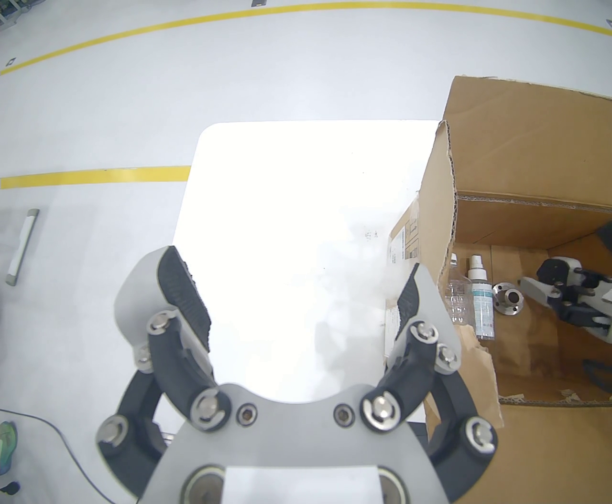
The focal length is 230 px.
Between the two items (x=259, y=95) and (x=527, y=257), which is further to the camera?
(x=259, y=95)

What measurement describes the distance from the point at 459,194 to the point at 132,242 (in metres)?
1.407

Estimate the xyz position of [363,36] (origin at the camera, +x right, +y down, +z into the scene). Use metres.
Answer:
(0.435, -1.443, 1.426)

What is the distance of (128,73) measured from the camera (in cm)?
156.3

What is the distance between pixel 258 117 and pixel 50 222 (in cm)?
140.5

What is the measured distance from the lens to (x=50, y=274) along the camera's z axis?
46.41 inches

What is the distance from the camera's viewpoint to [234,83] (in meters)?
1.414

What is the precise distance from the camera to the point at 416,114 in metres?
1.226

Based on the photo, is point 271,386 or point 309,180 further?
point 309,180

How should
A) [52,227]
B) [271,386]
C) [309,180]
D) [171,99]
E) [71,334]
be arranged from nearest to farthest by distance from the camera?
1. [271,386]
2. [309,180]
3. [71,334]
4. [52,227]
5. [171,99]

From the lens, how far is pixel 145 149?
1347 millimetres

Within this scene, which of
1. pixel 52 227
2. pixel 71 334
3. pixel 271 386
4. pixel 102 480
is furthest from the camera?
pixel 52 227

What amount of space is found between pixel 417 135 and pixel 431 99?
1097mm

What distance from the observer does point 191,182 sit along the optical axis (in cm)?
51.7

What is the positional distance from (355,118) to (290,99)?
41.3 centimetres

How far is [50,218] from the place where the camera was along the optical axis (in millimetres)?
1284

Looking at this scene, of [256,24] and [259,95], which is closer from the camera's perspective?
[259,95]

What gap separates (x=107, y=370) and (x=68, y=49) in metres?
2.786

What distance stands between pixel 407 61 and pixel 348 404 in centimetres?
189.5

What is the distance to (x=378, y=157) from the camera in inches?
19.10

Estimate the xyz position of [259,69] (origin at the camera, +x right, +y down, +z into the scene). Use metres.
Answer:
(-0.249, -1.194, 1.426)

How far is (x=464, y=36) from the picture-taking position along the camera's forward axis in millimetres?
1364

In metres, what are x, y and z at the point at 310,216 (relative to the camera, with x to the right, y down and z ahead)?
(0.025, -0.076, 0.466)
